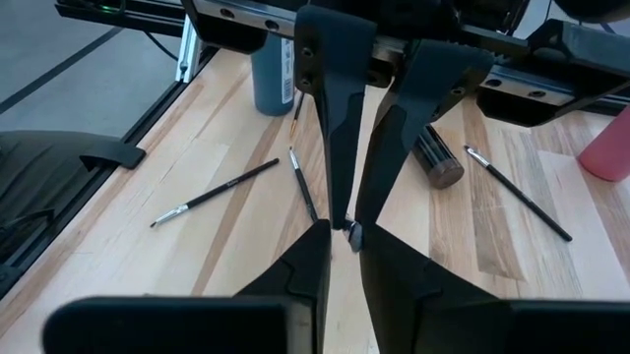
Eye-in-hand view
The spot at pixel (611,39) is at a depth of 4.5 inches.
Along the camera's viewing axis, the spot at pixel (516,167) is 14.4 inches out.
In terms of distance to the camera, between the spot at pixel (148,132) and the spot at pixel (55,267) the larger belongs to the spot at pixel (148,132).
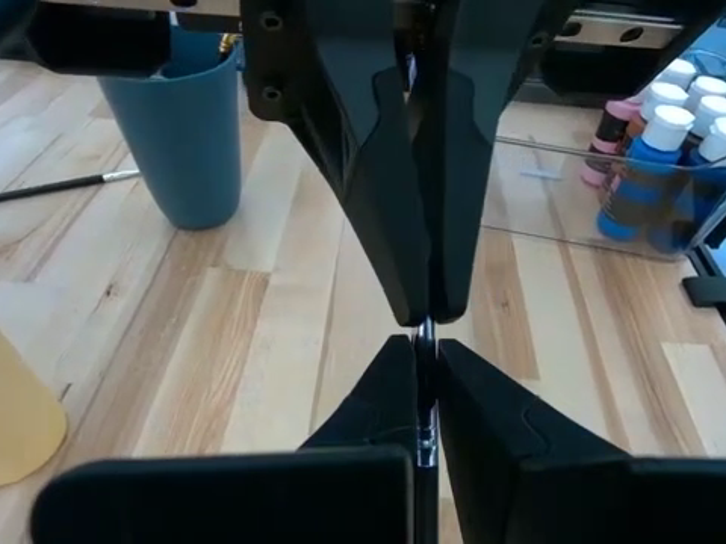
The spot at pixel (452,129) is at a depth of 4.0 inches.
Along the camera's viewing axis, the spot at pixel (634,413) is 10.8 inches out.
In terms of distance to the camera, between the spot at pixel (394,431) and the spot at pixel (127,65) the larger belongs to the spot at pixel (127,65).
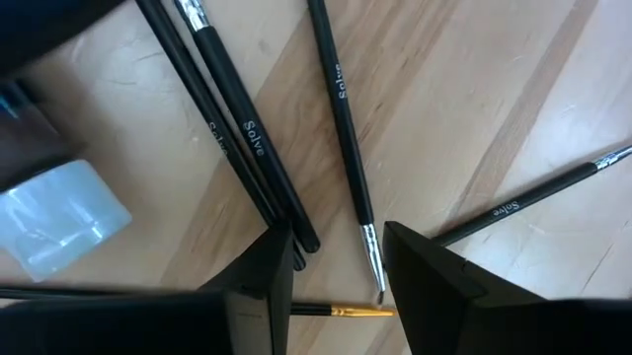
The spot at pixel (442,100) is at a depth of 4.8 inches.
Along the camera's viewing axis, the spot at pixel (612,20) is 5.2 inches out.
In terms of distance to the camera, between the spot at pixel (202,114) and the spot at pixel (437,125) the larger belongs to the spot at pixel (437,125).
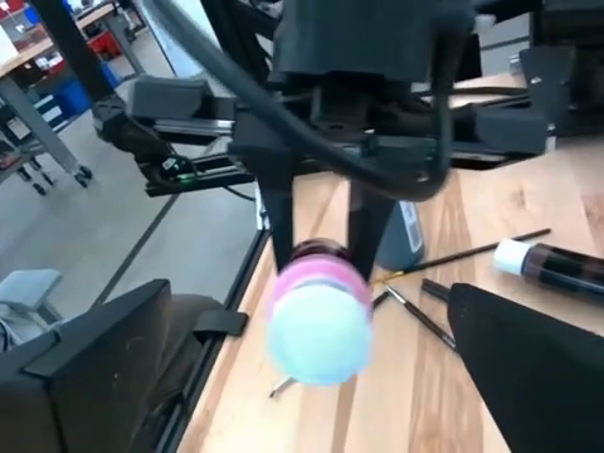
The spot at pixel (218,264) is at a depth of 71.6 inches.
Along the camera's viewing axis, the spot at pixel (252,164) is 7.0 inches out.
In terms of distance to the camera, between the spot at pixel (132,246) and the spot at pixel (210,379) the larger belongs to the spot at pixel (132,246).
